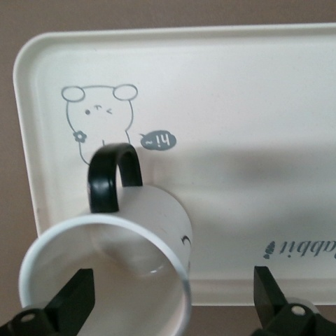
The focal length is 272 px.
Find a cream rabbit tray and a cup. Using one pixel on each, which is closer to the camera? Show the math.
Cream rabbit tray: pixel (282, 105), depth ≈ 20.6 cm
Cup: pixel (117, 273), depth ≈ 22.7 cm
Depths: 20.6 < 22.7
Answer: cream rabbit tray
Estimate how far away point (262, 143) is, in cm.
21.3
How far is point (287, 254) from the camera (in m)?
0.232
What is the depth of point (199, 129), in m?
0.212
